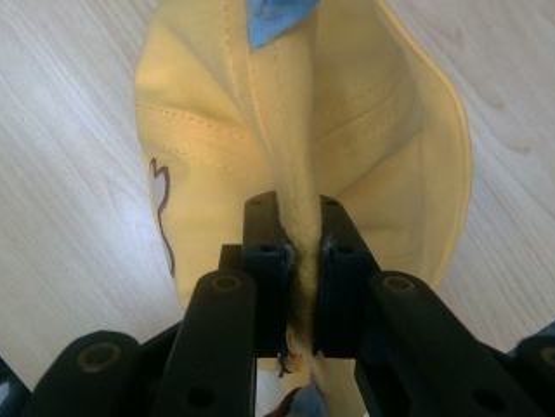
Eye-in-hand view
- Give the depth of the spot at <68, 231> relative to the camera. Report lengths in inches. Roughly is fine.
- 9 inches.
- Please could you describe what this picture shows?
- A black gripper is pinching a fold of a yellow fabric item with stitched seams and a bit of blue, above a light wood-grain surface.
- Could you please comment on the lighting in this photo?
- The lighting is soft and uneven, with the left side brighter and the lower part darker.
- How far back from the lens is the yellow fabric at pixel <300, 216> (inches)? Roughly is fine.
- 3 inches.
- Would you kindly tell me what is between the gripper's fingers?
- A fold of yellow fabric
